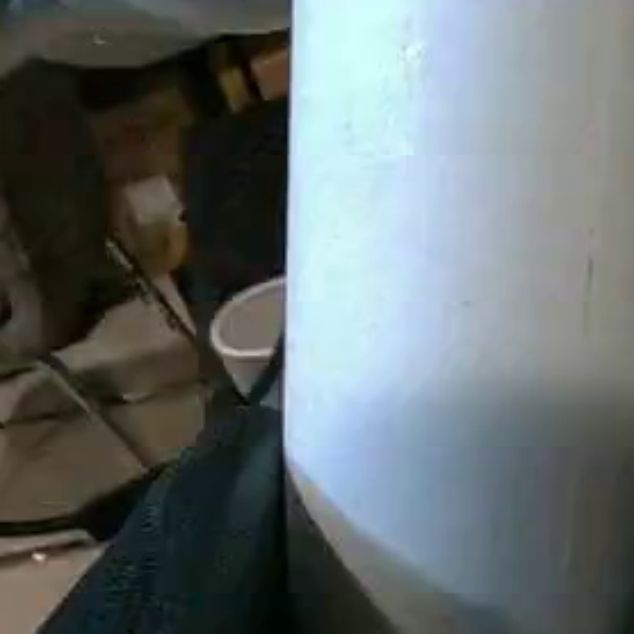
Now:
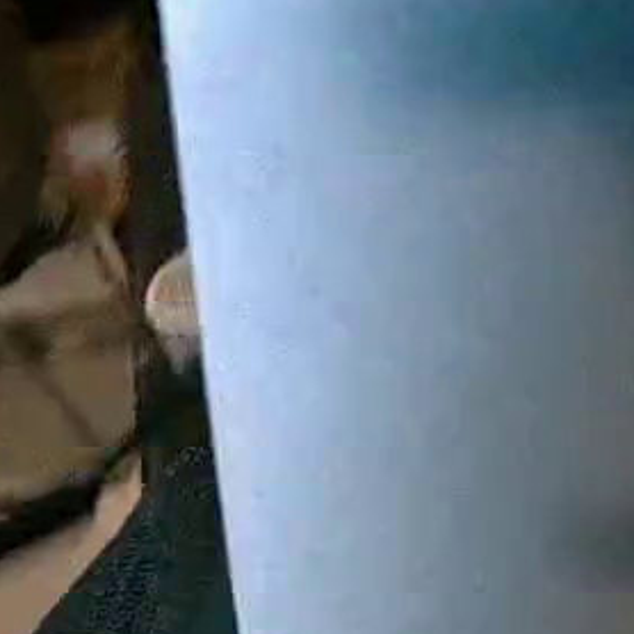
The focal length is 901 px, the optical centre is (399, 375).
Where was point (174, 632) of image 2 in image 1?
on the gripper
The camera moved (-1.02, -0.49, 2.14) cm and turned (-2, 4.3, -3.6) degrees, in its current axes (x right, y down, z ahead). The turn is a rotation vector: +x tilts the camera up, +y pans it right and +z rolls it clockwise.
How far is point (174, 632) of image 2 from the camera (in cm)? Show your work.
In image 1: it moves with the camera, so can't triangulate
Estimated depth ≈ 7.0 cm
